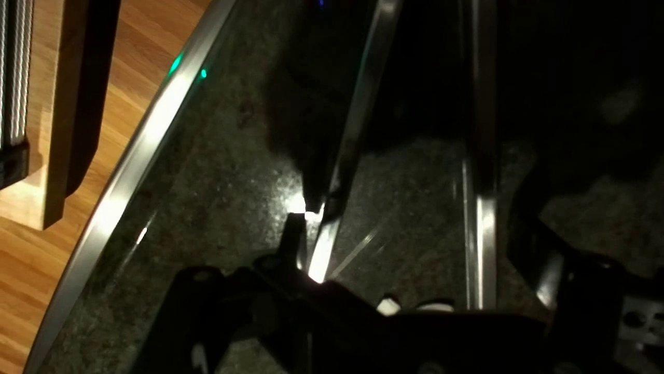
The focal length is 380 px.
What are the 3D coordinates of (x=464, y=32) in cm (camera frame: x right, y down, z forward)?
(4.6, -5.6, 13.6)

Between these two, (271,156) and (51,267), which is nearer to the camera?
(271,156)

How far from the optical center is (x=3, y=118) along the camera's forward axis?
317mm

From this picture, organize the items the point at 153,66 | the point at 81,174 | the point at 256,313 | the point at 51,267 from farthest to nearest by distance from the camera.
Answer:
the point at 51,267, the point at 153,66, the point at 81,174, the point at 256,313

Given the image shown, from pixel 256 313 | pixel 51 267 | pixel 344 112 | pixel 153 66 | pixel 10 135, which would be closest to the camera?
pixel 256 313

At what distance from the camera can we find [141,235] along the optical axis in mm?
187

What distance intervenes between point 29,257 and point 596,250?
186.3 centimetres

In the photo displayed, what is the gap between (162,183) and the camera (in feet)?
0.57

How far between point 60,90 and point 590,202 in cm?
40.0

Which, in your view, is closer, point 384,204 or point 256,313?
point 256,313

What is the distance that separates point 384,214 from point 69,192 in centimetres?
40.9

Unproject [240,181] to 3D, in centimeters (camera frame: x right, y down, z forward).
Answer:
(-4.2, -0.3, 17.0)

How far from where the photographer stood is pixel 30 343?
169.5cm

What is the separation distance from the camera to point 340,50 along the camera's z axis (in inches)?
5.61

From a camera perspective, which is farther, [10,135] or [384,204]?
[10,135]

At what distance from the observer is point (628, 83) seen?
0.14 m

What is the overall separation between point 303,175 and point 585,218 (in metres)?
0.12

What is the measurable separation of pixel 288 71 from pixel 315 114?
0.063 feet

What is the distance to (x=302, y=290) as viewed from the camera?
96mm

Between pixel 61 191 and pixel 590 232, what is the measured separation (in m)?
0.46

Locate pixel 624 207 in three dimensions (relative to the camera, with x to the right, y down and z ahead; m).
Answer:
(0.120, 0.008, 0.159)

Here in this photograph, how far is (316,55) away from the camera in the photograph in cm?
14.4

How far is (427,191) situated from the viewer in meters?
0.16
